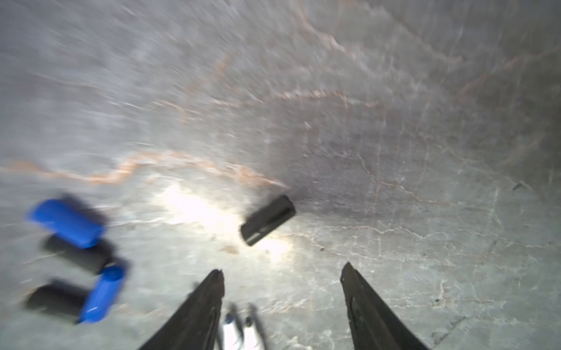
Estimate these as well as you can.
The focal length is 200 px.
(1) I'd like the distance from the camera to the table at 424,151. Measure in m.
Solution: 0.116 m
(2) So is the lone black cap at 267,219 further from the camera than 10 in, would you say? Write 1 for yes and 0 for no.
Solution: 0
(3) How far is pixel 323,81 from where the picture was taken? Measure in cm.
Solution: 10.8 cm
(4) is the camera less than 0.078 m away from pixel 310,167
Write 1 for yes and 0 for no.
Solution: 0
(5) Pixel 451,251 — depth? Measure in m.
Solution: 0.130 m
